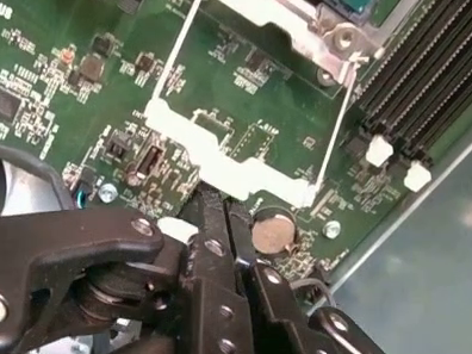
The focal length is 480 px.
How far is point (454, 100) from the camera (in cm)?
18.1
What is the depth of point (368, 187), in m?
0.203
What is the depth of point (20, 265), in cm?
8.0
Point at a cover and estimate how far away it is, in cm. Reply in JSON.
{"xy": [243, 171], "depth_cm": 14.5}
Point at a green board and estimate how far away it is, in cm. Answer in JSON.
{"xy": [18, 69], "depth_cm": 17.5}
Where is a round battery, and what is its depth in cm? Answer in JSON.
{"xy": [275, 230], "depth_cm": 20.7}
